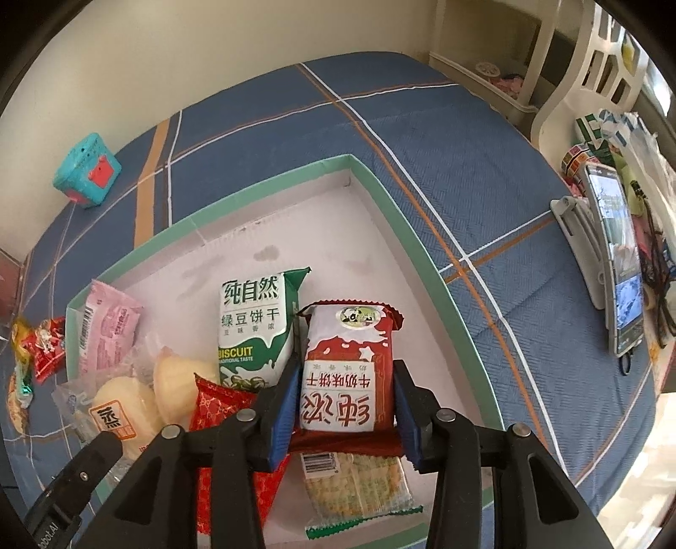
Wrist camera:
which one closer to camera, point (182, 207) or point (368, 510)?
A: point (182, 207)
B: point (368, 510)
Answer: B
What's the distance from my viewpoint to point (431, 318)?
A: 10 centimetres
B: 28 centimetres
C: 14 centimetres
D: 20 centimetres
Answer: C
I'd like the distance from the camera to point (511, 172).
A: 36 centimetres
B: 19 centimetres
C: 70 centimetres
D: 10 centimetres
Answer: B
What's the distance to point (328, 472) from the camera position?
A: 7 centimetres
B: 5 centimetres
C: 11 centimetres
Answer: C
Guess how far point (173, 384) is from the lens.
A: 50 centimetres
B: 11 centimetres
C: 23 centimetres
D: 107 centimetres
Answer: B
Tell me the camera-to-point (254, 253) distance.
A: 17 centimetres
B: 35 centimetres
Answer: A
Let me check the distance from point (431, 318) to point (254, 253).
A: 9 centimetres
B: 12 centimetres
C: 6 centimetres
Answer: B
